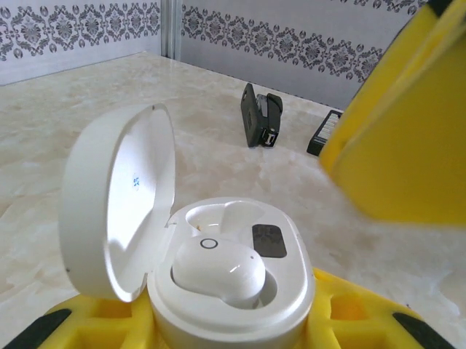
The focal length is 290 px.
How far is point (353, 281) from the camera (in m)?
0.24
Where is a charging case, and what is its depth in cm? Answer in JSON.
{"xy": [121, 238], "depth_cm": 7.1}
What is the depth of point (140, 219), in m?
0.09
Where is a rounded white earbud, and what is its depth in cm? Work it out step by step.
Location: (223, 269)
Opposite edges: (177, 253), (263, 284)
Size in the image = √((263 − 177)² + (284 − 253)²) = 91 px
Actual size ≈ 2.1 cm
Depth = focal length × actual size ÷ size in the image = 290 × 2.1 ÷ 91 = 6.7 cm
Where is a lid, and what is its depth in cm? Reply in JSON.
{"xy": [119, 187], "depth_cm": 7.0}
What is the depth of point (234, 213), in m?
0.10
